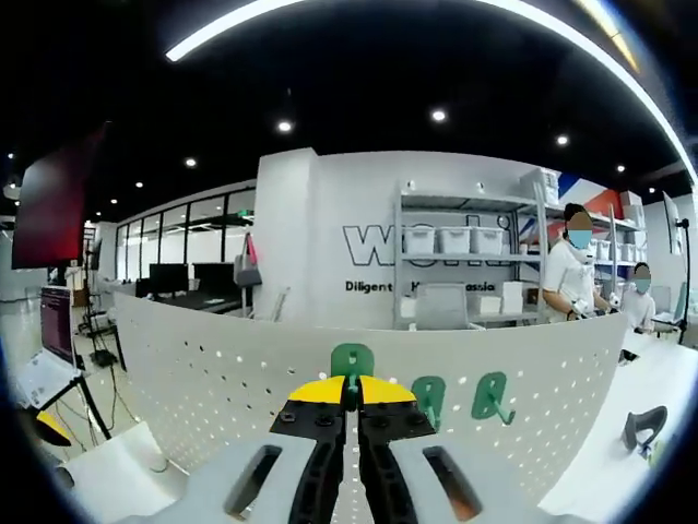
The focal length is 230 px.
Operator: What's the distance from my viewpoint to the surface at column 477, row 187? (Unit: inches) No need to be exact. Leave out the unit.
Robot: 73
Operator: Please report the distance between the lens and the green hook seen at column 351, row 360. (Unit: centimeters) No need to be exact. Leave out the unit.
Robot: 12
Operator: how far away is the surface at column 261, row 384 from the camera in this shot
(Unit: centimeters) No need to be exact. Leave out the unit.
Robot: 17
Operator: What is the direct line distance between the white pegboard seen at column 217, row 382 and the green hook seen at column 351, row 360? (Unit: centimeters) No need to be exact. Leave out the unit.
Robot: 15
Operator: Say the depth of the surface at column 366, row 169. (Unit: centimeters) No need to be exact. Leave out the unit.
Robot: 262
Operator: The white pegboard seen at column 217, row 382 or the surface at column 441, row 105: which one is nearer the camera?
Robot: white pegboard seen at column 217, row 382
